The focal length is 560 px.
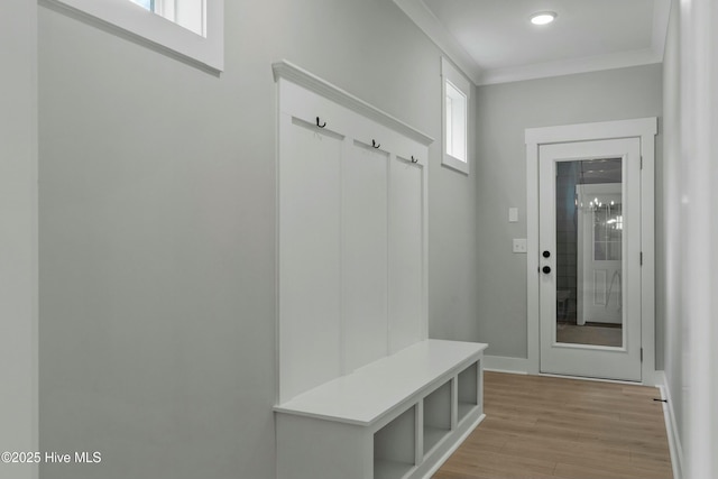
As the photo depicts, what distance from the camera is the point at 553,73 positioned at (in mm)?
4848

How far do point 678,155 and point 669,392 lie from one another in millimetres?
1776

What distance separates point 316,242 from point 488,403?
2.19 m

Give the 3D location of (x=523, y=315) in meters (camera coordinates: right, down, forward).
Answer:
(1.46, 0.68, 4.96)

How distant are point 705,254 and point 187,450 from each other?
1651 millimetres

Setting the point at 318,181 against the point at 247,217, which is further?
the point at 318,181

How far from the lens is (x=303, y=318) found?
7.74ft

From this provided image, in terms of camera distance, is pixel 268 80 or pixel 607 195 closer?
pixel 268 80

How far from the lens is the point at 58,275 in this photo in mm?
1346

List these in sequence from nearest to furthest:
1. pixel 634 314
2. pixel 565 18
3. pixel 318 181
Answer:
pixel 318 181 → pixel 565 18 → pixel 634 314

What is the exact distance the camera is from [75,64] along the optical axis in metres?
1.39

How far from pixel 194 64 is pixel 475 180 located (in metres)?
3.65

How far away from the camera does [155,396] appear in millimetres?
1620

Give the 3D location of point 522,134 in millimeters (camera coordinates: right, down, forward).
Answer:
(1459, -943, 4988)

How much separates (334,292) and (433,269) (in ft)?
5.07

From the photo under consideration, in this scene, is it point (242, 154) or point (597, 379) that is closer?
point (242, 154)

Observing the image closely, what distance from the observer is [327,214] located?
2.57 meters

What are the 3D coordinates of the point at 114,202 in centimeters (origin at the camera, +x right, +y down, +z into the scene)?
(-66, -10, 150)

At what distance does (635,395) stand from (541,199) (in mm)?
1751

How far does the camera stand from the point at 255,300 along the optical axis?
2072 millimetres

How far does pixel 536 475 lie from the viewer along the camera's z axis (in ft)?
8.96

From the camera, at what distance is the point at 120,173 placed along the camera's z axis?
1.52 metres

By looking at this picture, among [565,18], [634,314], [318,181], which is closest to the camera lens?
[318,181]
